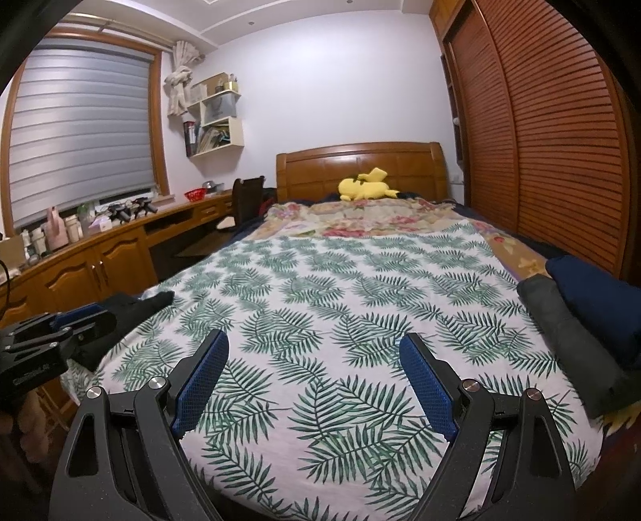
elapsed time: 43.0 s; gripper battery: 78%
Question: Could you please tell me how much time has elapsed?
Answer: 43.0 s

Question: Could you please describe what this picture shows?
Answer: A bedroom is seen from a gripper's camera, with a large bed in the middle, a wooden desk and cabinets under a window on the left, and a tall wardrobe with slatted doors on the right.

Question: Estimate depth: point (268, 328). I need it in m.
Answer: 0.50 meters

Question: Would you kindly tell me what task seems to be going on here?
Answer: It looks like clothes or other fabric items are being handled and folded on the bed.

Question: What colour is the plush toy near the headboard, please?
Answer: The plush toy is yellow.

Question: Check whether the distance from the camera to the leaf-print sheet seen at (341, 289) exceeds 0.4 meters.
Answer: yep

